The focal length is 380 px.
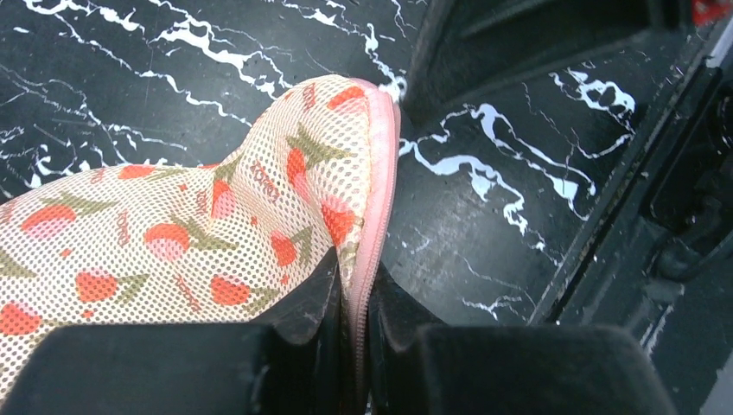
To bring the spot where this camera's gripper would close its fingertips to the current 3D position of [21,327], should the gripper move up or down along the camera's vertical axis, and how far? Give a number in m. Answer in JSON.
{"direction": "down", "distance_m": 0.042}

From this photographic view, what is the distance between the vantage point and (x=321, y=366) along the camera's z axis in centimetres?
6.5

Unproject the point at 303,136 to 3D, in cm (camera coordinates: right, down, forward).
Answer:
(-2.2, -2.9, 14.7)

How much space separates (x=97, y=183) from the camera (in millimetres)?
228

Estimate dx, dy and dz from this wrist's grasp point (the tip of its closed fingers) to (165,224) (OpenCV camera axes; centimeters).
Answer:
(-10.5, -1.1, 5.6)

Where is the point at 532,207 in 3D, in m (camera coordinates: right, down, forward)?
(0.123, -0.002, 0.265)

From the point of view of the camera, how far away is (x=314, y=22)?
0.876 ft

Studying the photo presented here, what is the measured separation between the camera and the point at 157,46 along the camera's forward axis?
26.1 centimetres

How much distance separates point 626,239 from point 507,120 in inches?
4.80

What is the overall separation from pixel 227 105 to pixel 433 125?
0.14 metres

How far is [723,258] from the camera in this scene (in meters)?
0.26

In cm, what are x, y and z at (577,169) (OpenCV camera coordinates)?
(15.7, -3.0, 26.8)

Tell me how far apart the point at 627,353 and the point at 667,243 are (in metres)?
0.31

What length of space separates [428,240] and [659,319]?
0.17m

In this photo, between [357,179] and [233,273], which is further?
[233,273]

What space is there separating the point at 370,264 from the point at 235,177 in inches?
4.55

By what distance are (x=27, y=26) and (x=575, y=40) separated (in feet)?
1.12

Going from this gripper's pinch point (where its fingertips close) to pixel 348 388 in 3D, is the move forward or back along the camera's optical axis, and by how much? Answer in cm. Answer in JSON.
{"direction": "back", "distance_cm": 4.8}

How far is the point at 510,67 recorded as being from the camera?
0.13 metres

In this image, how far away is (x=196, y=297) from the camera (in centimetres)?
19.3

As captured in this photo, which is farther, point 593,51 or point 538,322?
point 538,322

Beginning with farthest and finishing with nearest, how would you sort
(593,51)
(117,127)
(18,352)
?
(117,127), (18,352), (593,51)

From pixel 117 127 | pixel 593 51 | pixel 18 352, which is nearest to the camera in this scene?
pixel 593 51

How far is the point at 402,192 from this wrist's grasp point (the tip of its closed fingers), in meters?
0.12

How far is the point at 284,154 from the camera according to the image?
16.1cm

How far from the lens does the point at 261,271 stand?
19.0 cm

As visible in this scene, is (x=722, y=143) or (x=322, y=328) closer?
(x=322, y=328)
